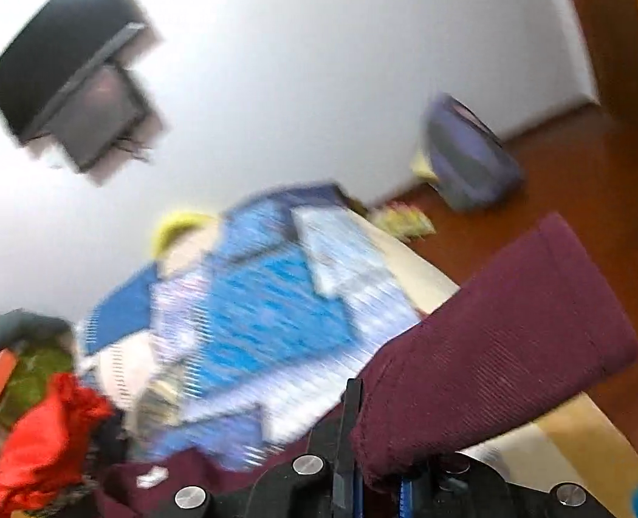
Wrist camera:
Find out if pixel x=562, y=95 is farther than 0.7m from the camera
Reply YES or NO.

YES

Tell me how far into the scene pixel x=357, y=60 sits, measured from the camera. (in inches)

~54.2in

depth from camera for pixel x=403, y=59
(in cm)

~139.1cm

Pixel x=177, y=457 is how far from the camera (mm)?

~403mm

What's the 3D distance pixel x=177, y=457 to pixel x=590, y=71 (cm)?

~214.2cm

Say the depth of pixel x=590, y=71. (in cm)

~134.0cm

